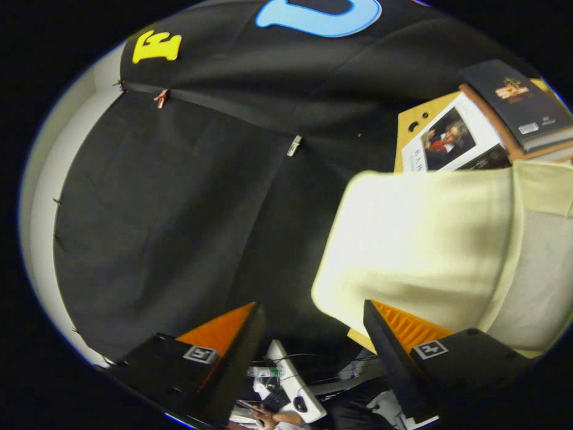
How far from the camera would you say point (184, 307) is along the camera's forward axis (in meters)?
0.679

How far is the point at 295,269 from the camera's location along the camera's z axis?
801 millimetres

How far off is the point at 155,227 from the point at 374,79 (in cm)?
96.5

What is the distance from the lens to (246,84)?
1.941ft

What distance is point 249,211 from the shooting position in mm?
777

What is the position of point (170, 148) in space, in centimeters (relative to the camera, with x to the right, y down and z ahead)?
(-48.5, -30.8, 68.0)

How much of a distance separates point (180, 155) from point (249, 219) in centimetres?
41.7

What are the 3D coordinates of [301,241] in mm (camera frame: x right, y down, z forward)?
(59, 124, 819)

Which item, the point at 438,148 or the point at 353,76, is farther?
the point at 353,76

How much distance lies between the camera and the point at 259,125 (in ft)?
2.578

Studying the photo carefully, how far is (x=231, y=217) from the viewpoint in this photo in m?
0.755

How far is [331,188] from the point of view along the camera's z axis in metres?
0.864

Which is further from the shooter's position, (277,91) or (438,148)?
(277,91)

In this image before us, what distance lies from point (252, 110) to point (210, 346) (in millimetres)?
872

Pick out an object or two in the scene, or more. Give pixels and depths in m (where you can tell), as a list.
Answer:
- portrait [450, 142]: 0.261 m
- dark book [521, 105]

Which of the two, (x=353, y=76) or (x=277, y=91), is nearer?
(x=353, y=76)

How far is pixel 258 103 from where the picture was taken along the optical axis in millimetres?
687

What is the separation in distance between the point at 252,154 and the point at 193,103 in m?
0.414
